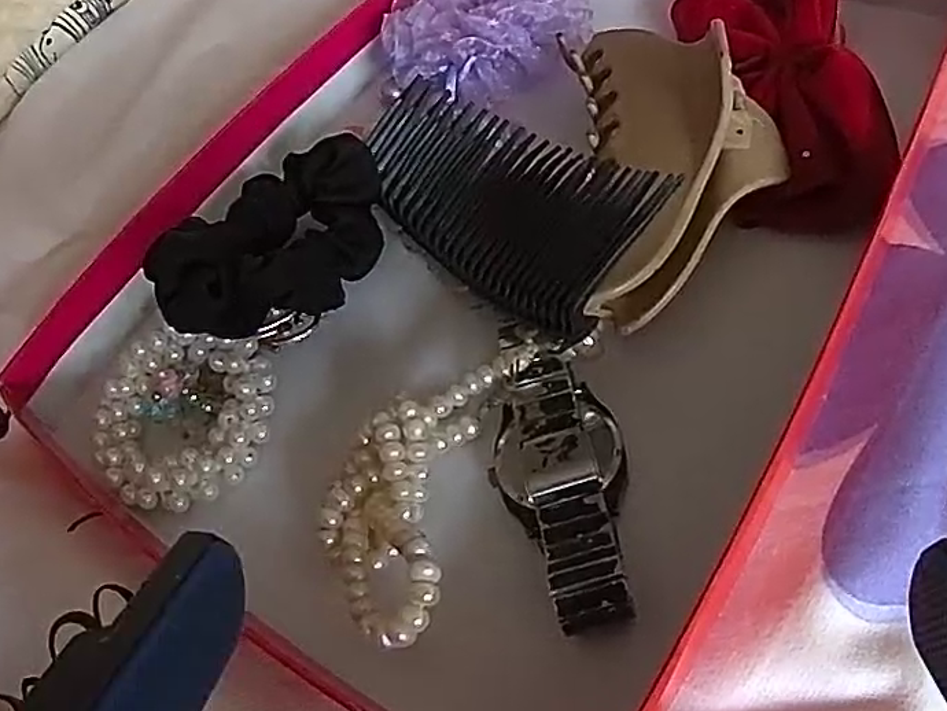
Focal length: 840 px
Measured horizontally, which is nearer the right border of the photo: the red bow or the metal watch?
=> the red bow
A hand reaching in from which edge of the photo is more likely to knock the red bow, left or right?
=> right
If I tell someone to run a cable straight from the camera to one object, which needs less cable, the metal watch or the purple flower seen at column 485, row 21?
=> the metal watch
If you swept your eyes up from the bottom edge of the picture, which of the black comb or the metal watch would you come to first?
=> the metal watch
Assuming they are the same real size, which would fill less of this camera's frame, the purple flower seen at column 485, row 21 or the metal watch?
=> the purple flower
